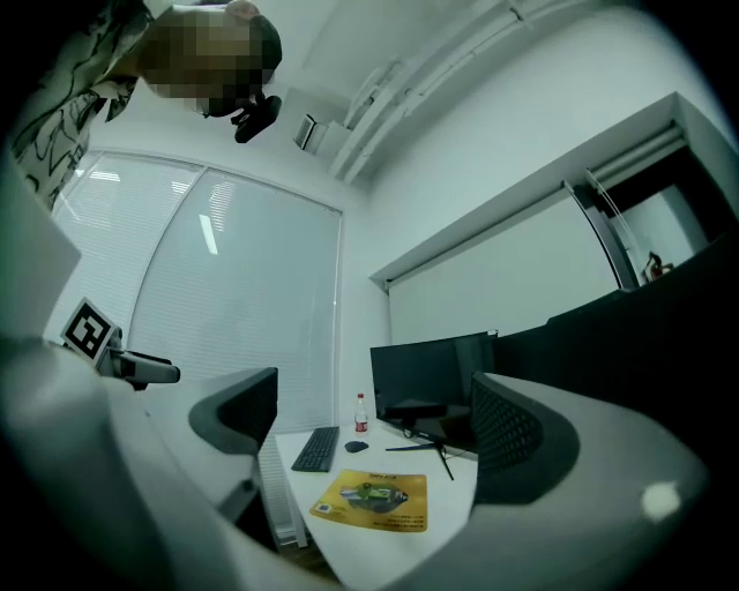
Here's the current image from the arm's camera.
pixel (440, 313) depth = 0.94 metres
pixel (348, 142) distance to camera = 1.20 metres
pixel (325, 207) rearward offset from pixel (491, 363) = 0.96 metres
pixel (416, 369) depth (from camera) = 0.61 metres
camera depth of pixel (335, 137) = 1.32 metres
